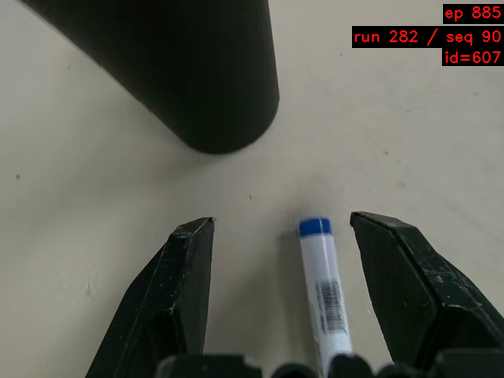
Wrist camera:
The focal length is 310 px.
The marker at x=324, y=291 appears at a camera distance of 11.1 centimeters.
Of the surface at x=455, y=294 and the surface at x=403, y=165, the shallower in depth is the surface at x=455, y=294.
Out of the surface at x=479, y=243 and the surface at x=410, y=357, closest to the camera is the surface at x=410, y=357.
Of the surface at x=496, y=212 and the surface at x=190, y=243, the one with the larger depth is the surface at x=496, y=212.
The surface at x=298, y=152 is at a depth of 15.0 centimeters.
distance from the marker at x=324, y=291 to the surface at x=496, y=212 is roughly 8.1 centimeters
